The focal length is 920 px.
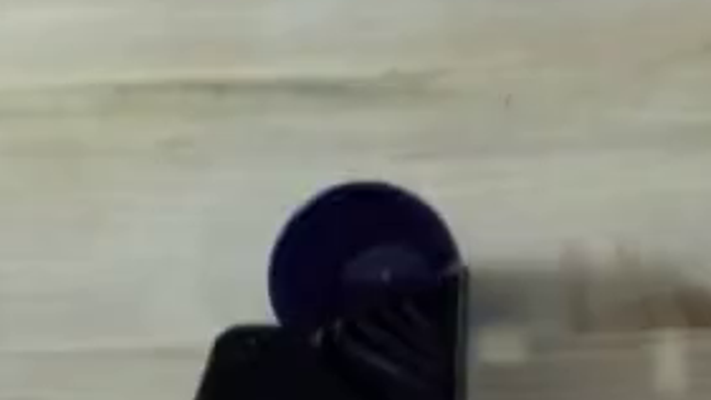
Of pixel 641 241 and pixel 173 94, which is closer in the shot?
pixel 641 241

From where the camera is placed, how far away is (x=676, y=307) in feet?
1.450

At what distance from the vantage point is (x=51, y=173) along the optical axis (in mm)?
497

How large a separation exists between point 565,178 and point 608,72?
0.061 meters

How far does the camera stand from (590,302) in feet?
1.470

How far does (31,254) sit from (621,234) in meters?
0.299

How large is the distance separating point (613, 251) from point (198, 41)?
242 millimetres

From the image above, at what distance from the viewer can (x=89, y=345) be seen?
47.8 centimetres

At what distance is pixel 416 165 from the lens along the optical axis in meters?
0.472

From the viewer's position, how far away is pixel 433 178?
47.0 cm

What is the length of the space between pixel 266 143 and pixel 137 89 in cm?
7.4

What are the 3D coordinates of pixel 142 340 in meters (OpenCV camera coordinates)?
(-0.104, 0.070, 0.475)

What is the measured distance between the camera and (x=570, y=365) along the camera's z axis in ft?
1.458

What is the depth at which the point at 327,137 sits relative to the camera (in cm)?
48.1

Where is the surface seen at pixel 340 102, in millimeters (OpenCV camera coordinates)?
(-7, -50, 483)

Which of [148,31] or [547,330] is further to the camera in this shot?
[148,31]
